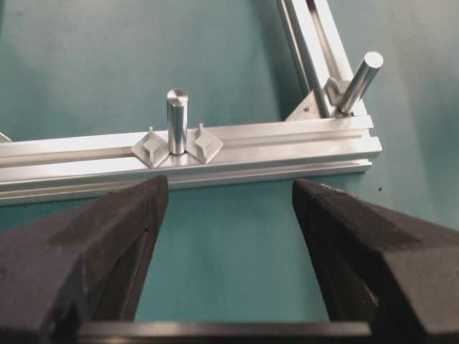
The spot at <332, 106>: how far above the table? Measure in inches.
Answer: 1.2 inches
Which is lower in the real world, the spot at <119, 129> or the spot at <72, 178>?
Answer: the spot at <119, 129>
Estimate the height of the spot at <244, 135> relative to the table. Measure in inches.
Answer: 1.2 inches
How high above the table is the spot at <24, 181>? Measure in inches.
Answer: 1.1 inches
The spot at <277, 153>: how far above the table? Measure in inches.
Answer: 1.1 inches
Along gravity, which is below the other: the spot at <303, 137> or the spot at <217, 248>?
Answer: the spot at <217, 248>
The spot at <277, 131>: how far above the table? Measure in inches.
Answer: 1.2 inches
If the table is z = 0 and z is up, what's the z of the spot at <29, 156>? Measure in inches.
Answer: 1.1 inches
